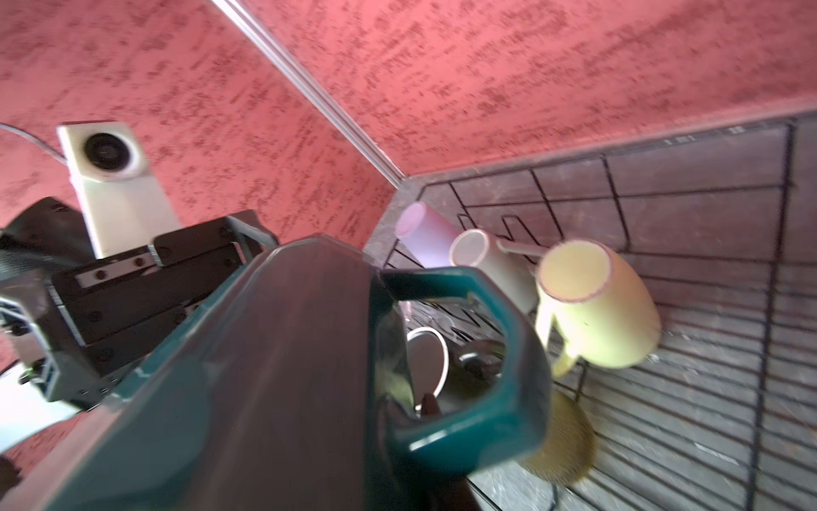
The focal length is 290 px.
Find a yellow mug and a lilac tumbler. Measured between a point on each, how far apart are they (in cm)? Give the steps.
Yellow mug: at (594, 295), depth: about 21.4 cm
Lilac tumbler: at (427, 233), depth: about 38.8 cm
Offset across the image: about 12.3 cm
Depth offset = 38.8 - 21.4 = 17.4 cm
Straight-line distance = sqrt(offset across the image^2 + depth offset^2) = sqrt(12.3^2 + 17.4^2) = 21.3 cm
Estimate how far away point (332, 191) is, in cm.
81.8
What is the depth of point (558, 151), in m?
0.50
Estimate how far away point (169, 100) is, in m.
0.60
